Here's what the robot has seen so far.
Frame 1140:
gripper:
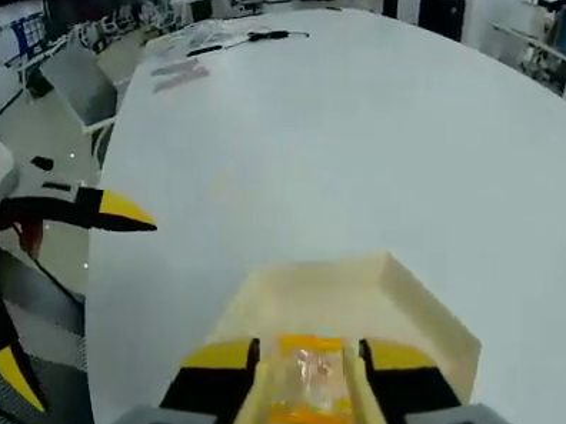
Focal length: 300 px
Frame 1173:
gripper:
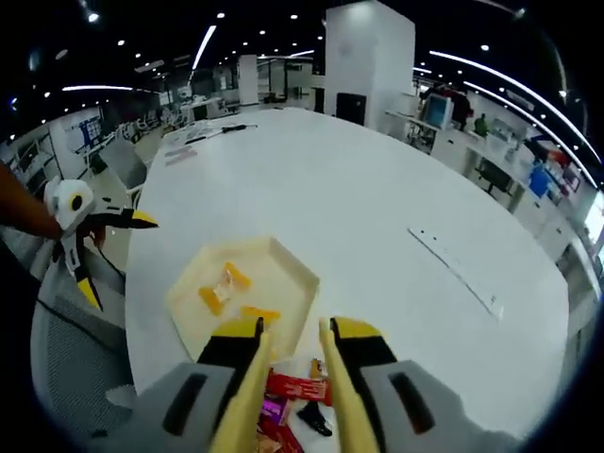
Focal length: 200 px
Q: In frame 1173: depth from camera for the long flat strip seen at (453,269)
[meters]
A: 0.30
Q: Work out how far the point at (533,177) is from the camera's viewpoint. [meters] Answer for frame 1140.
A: 0.34
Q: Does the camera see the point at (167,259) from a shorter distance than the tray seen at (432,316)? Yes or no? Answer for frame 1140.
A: No
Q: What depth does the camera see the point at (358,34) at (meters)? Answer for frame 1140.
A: 0.90
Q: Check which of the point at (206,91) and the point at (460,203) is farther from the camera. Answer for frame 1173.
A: point at (206,91)
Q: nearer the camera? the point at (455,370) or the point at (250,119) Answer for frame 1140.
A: point at (455,370)
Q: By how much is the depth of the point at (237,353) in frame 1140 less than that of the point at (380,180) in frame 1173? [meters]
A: 0.45
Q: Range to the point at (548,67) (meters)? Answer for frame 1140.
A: 1.92
